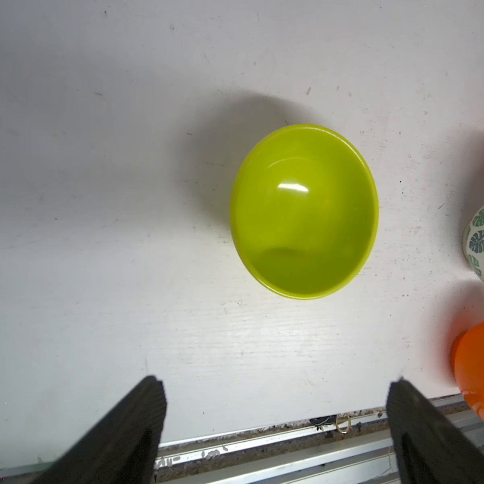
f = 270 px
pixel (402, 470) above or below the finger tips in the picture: below
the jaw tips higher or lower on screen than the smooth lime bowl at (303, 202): lower
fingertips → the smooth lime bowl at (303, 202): 157 mm
